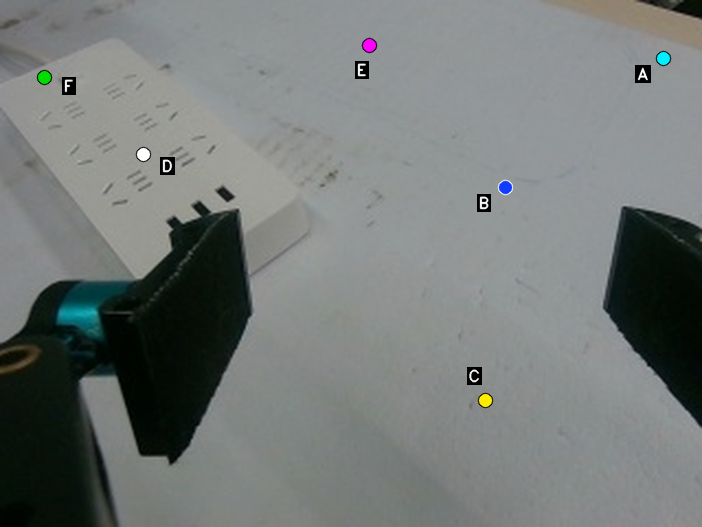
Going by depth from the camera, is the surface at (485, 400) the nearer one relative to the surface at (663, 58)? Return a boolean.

True

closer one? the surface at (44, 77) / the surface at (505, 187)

surface at (505, 187)

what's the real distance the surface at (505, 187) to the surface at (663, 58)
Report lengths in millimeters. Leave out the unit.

186

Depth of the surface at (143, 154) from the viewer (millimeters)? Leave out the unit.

268

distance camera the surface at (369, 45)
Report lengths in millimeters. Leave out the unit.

368

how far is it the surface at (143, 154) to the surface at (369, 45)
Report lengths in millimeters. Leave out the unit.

196

